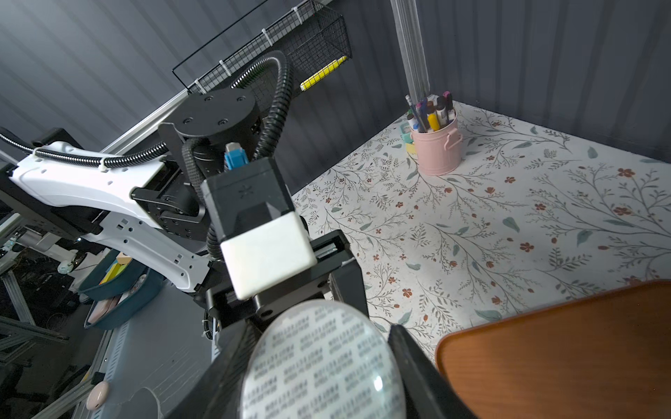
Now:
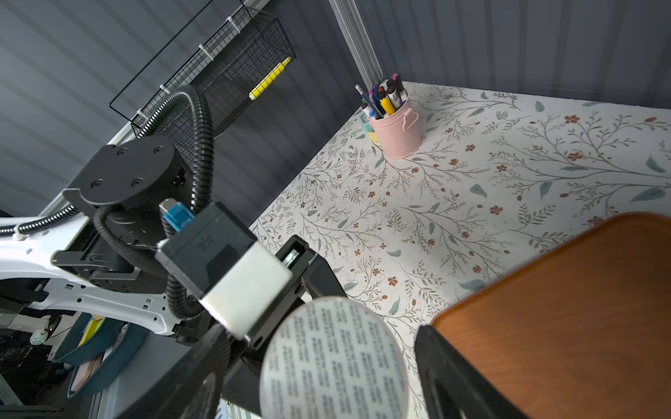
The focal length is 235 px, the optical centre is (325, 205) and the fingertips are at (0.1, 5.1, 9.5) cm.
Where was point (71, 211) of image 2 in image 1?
[153, 153]
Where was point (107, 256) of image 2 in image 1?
[177, 199]
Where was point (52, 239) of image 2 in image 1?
[130, 176]
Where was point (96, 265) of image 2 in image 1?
[169, 205]
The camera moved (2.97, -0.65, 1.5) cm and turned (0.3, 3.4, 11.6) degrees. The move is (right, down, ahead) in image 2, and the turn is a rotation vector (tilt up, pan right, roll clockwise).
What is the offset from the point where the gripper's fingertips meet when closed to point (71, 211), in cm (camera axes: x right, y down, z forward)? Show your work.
Same point in image 1: (153, 153)
Lens distortion: small
With the camera's turn undone = (153, 153) rotated by (-0.3, -3.4, -11.6) degrees = (123, 191)
Shift in x = 123 - 71 = 52 px
Pixels from centre = 123 - 325 = -202 px
Depth = (focal length · move right - pixels from centre · move ahead) / shift = (235 · 2.97 - (-202) · 1.5) / 52 = (697.95 - (-303)) / 52 = 1000.95 / 52 = 19.2 cm
Right of the camera = (x - centre x) · depth / focal length = (71 - 325) · 19.2 / 235 = -20.8 cm
Down from the camera = (y - centre y) · depth / focal length = (211 - 205) · 19.2 / 235 = 0.5 cm
From the fingertips = (right, down, depth) - fingertips = (-20.8, 0.5, 19.2) - (0.1, 5.1, 9.5) = (-20.9, -4.6, 9.7) cm
Between the fingers? no
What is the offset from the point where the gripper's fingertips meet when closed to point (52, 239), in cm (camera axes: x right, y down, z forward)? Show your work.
Same point in image 1: (130, 176)
Lens distortion: small
With the camera's turn undone = (130, 176) rotated by (-0.3, -3.4, -11.6) degrees = (103, 219)
Shift in x = 103 - 52 = 51 px
Pixels from centre = 103 - 325 = -222 px
Depth = (focal length · move right - pixels from centre · move ahead) / shift = (235 · 2.97 - (-222) · 1.5) / 51 = (697.95 - (-333)) / 51 = 1030.95 / 51 = 20.2 cm
Right of the camera ≈ -23.5 cm
Down from the camera ≈ 2.7 cm
From the fingertips = (right, down, depth) - fingertips = (-23.5, 2.7, 20.2) - (0.1, 5.1, 9.5) = (-23.6, -2.4, 10.7) cm
Between the fingers? no
